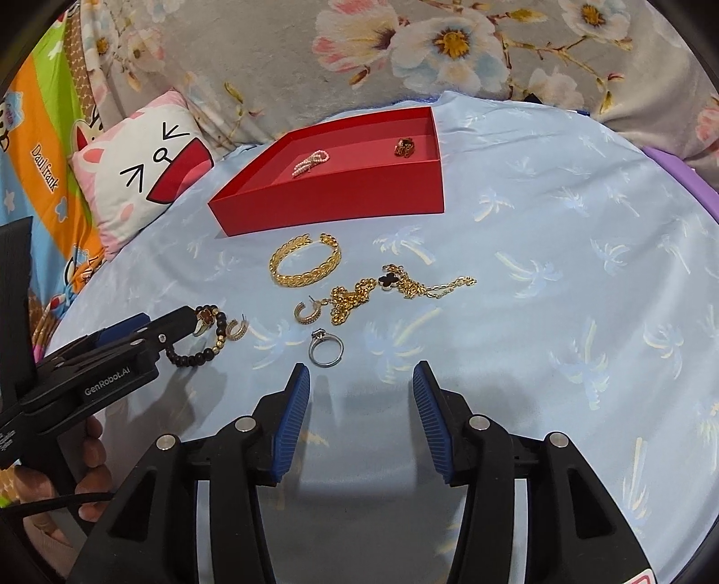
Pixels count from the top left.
measured depth of the point at (213, 346) - 0.180m
the point at (531, 261) distance from viewpoint - 0.165m
the point at (394, 506) or the point at (177, 100) in front - the point at (394, 506)
greater camera distance (the point at (490, 420), the point at (419, 124)) - the point at (419, 124)
the point at (227, 105) depth - 0.483m
the point at (177, 100) / the point at (394, 506) distance - 0.874m
the point at (490, 420) → the point at (531, 261) length - 0.135m
